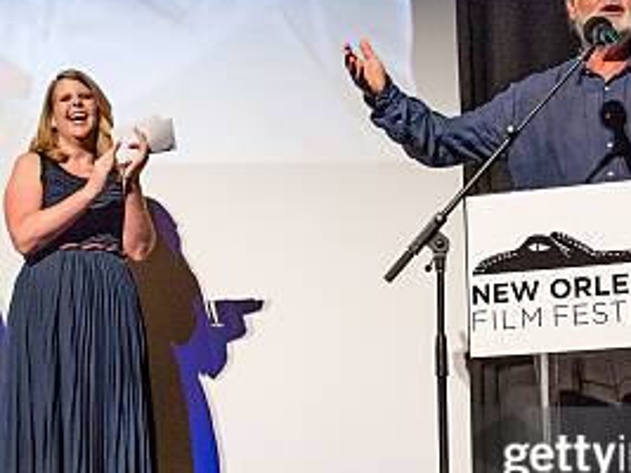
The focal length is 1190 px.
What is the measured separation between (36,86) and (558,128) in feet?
6.36

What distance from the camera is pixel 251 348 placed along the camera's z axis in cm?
411

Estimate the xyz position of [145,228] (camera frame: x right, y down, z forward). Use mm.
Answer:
(-497, -23, 3507)

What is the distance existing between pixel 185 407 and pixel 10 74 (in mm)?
1303

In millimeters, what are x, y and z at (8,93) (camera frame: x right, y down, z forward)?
(-1061, -491, 4192)

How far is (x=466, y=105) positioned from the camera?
4169 mm

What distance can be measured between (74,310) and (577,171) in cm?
143

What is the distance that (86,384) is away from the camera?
3.33 metres

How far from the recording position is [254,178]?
4170mm

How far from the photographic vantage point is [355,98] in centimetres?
420

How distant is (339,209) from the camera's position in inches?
163

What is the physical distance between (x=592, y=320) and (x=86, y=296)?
5.14 feet

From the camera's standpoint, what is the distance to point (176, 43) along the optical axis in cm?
422

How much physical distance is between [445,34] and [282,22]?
0.58 meters

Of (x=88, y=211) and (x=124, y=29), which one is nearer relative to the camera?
(x=88, y=211)

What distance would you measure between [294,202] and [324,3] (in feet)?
2.32

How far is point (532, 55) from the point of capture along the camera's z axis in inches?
165

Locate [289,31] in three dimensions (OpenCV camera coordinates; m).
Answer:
(-0.09, -0.71, 4.22)

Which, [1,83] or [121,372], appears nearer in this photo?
[121,372]

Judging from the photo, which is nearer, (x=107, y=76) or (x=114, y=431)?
(x=114, y=431)

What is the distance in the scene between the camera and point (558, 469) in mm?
2482
